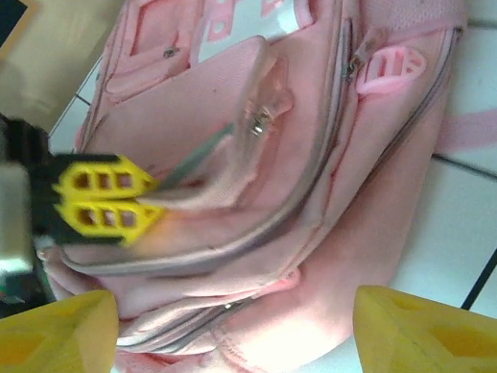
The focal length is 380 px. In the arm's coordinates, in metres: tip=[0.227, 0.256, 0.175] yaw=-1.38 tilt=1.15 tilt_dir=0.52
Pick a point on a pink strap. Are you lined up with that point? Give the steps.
Pink strap: at (477, 130)
Going straight down, the gripper lands at: (408, 363)
Error right in the image ≈ 0.075 m
Error up in the image ≈ 0.123 m
Image right, in the arm's axes = (cos(yaw), sin(yaw)) = (cos(-1.38), sin(-1.38)) = (0.190, -0.982)
Image up, in the arm's axes = (-sin(yaw), cos(yaw)) = (0.982, 0.190)
Move = error right × image right + error up × image up = 0.075 × (0.190, -0.982) + 0.123 × (0.982, 0.190) = (0.135, -0.050) m
New position = tip + move = (0.227, 0.256) + (0.135, -0.050) = (0.362, 0.206) m
Length of the move = √(0.135² + (-0.050)²) = 0.144 m
Lined up (within 0.02 m)? 0.144 ≥ 0.02, so no
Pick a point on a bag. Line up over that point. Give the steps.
Bag: at (276, 65)
Going straight down, the gripper lands at: (408, 363)
Error right in the image ≈ -0.020 m
Error up in the image ≈ 0.176 m
Image right, in the arm's axes = (cos(yaw), sin(yaw)) = (cos(-1.38), sin(-1.38)) = (0.190, -0.982)
Image up, in the arm's axes = (-sin(yaw), cos(yaw)) = (0.982, 0.190)
Move = error right × image right + error up × image up = -0.020 × (0.190, -0.982) + 0.176 × (0.982, 0.190) = (0.169, 0.053) m
New position = tip + move = (0.227, 0.256) + (0.169, 0.053) = (0.396, 0.309) m
Length of the move = √(0.169² + 0.053²) = 0.177 m
Lined up already (within 0.02 m)? 0.177 ≥ 0.02, so no
